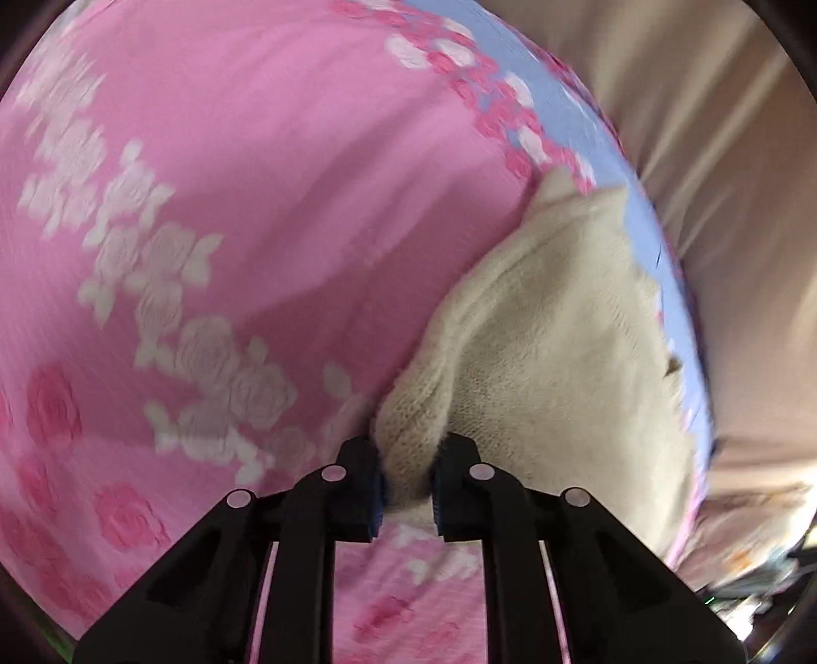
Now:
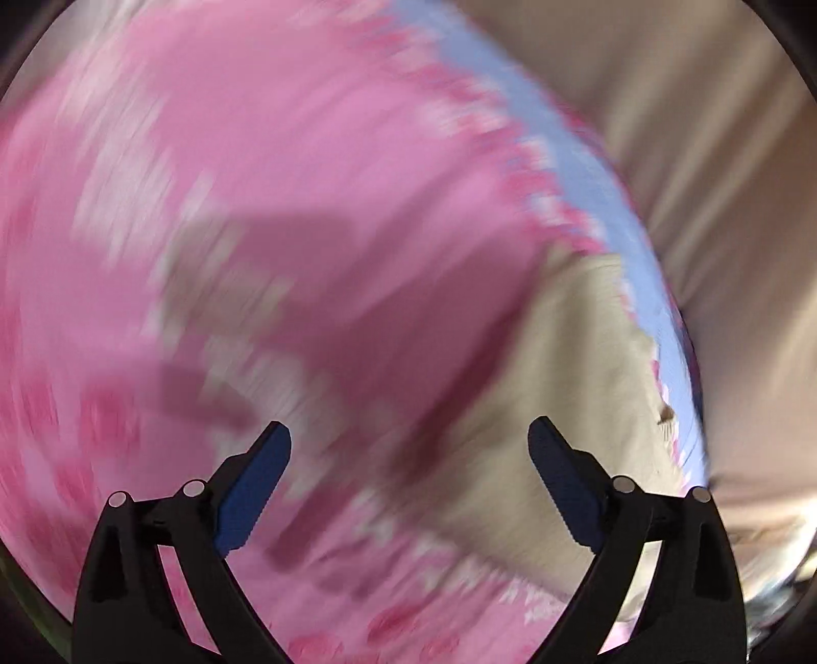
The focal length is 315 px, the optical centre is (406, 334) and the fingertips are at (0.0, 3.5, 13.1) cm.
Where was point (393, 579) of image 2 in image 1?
[375, 572]
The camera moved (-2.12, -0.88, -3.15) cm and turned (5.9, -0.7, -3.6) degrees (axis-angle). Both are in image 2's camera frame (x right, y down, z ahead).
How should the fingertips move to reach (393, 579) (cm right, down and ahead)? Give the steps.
Match in image 1: (375, 572)
Lens distortion: too large to triangulate
Depth by eye: about 15.8 cm
Right of the camera: about -0.8 cm
Down from the camera: about 15.9 cm
Offset = (right, down, depth) - fingertips = (-0.8, 15.9, 15.8) - (0.0, 3.5, 13.1) = (-0.8, 12.4, 2.7) cm
Between the fingers? no
